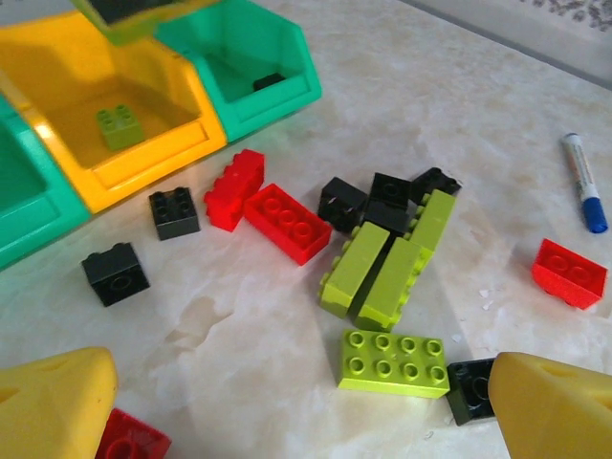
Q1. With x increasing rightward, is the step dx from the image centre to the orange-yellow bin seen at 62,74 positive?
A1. no

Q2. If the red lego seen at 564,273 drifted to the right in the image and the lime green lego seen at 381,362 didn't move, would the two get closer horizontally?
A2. no

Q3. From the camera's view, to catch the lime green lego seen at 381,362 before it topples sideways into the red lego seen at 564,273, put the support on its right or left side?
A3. right

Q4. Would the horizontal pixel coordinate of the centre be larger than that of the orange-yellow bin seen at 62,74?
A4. yes

